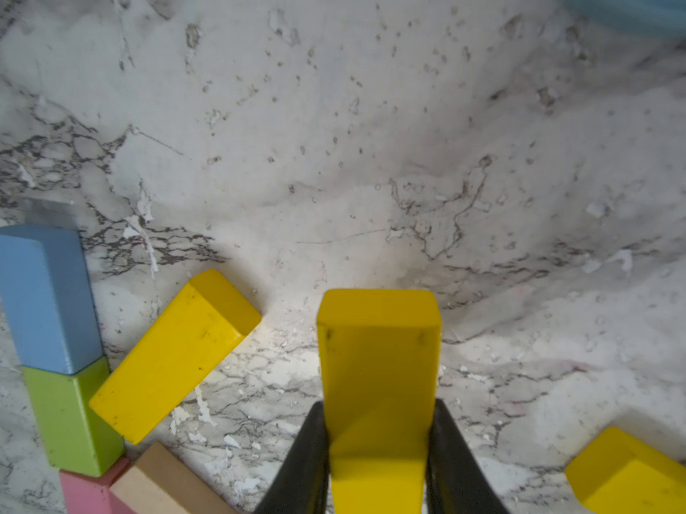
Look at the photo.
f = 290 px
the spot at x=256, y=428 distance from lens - 15 centimetres
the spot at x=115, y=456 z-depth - 17 centimetres
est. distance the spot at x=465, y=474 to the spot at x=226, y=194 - 11 centimetres
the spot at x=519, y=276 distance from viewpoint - 10 centimetres
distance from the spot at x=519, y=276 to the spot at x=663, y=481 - 9 centimetres
